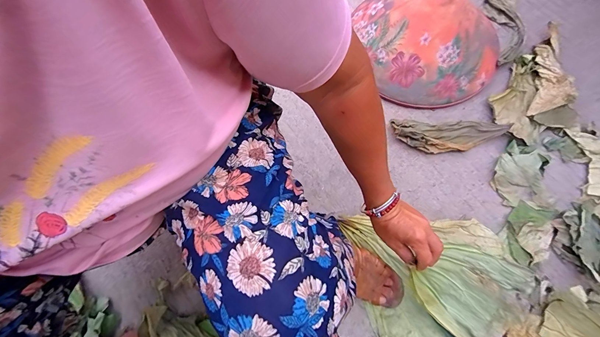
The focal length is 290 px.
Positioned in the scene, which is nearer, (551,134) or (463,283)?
(463,283)

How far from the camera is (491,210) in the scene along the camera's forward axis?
63.5 cm

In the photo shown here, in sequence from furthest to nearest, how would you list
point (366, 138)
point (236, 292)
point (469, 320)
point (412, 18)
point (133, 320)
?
point (412, 18) > point (133, 320) > point (469, 320) > point (366, 138) > point (236, 292)

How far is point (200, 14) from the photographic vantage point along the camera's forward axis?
162 millimetres

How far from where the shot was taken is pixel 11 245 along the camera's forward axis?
20.1cm

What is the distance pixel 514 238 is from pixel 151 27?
729mm

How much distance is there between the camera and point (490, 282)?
0.515m

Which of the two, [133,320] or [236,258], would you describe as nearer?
[236,258]

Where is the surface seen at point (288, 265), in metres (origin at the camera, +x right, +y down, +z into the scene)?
(-0.009, 0.069, 0.204)

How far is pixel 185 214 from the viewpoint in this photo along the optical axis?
0.830ft

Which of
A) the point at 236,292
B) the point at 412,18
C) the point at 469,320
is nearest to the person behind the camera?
the point at 236,292

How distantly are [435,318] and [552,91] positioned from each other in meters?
0.596

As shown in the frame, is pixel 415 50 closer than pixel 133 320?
No

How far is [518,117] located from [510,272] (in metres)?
0.398

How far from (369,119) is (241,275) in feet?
0.746

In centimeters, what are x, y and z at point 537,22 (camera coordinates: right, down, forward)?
(66.6, -41.1, 80.4)

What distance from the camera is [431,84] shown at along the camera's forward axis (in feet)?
2.265

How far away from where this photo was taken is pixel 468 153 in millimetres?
681

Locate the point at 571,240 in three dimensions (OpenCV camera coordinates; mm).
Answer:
(555, 148, 584)

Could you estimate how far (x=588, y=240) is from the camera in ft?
1.939

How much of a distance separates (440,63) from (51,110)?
0.737 meters

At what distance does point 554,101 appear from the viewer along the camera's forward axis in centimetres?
66.8

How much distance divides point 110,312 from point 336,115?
0.624 m
